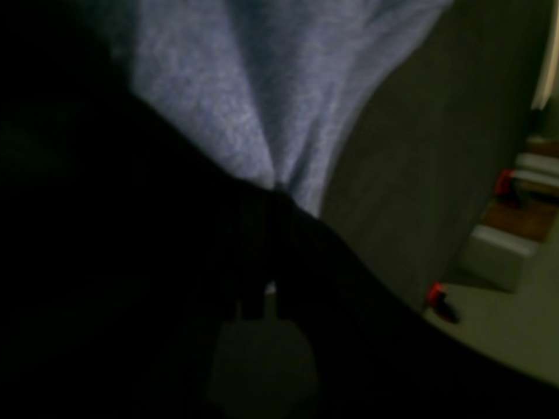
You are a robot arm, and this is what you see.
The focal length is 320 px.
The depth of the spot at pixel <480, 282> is 1.5 m.
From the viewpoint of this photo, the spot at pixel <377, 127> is 0.2 m away.
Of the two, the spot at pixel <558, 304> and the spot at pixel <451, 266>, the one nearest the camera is the spot at pixel <451, 266>.
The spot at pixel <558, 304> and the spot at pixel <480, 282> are 0.3 m apart.
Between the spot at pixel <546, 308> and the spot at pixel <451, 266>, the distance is 1.2 m.
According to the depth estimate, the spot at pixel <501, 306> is 1.4 m from the camera.
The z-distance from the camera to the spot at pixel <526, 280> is 1.4 m.
